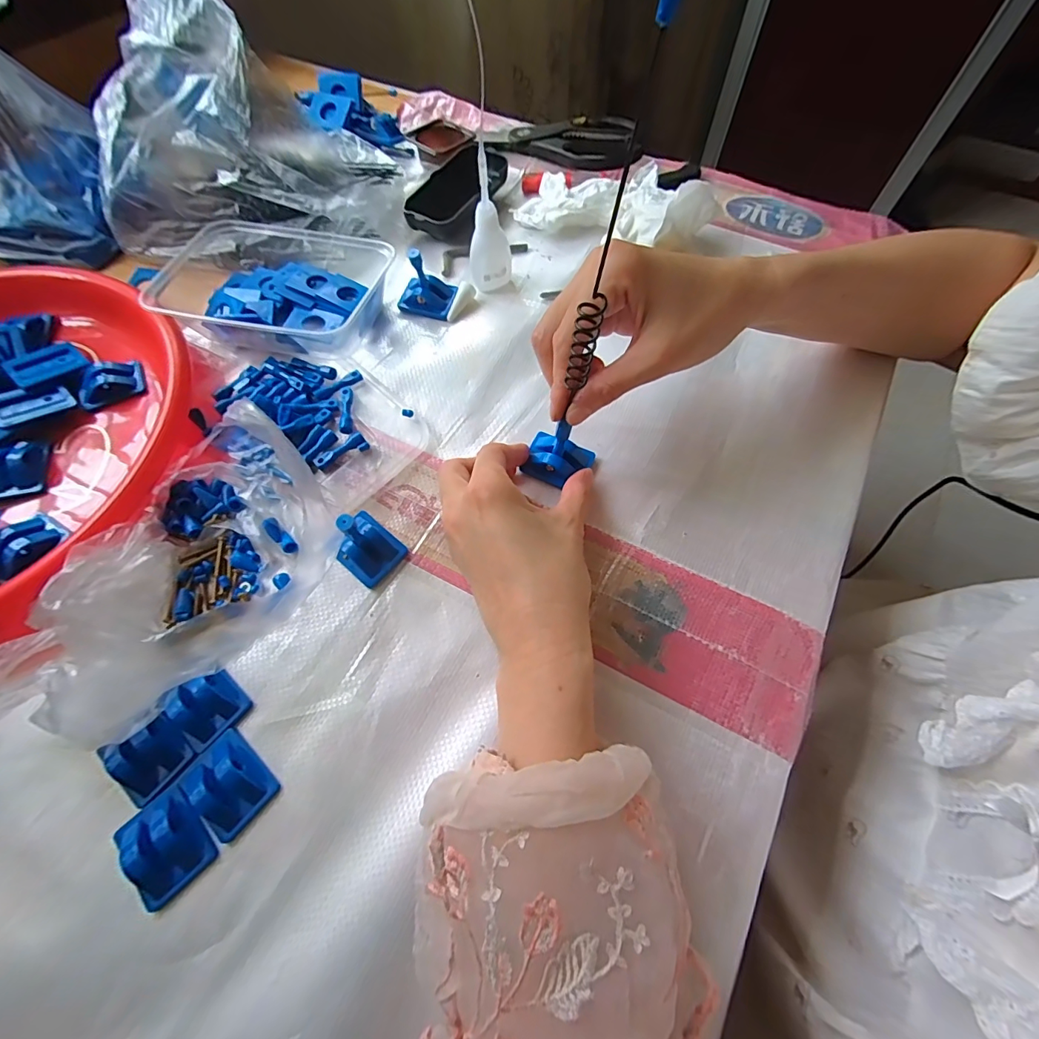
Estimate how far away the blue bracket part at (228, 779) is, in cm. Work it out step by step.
Opposite edges: (201, 754), (253, 819)
True size ≈ 4.3 cm
Size in the image = sqrt((253 - 201)^2 + (819 - 754)^2) = 83 px
Focal length ≈ 460 px
Depth = focal length * true size / size in the image = 460 * 4.3 / 83 = 23.8 cm
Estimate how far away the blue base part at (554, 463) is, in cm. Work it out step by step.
Opposite edges: (531, 442), (591, 468)
True size ≈ 4.4 cm
Size in the image = sqrt((591 - 531)^2 + (468 - 442)^2) = 65 px
Depth = focal length * true size / size in the image = 460 * 4.4 / 65 = 31.1 cm
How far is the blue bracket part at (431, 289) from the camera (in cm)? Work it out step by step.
Opposite edges: (416, 249), (403, 313)
True size ≈ 5.2 cm
Size in the image = sqrt((416 - 403)^2 + (313 - 249)^2) = 65 px
Depth = focal length * true size / size in the image = 460 * 5.2 / 65 = 36.8 cm
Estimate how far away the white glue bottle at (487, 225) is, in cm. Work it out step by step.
Opposite edges: (481, 138), (481, 292)
True size ≈ 11.6 cm
Size in the image = 292 - 138 = 154 px
Depth = focal length * true size / size in the image = 460 * 11.6 / 154 = 34.6 cm
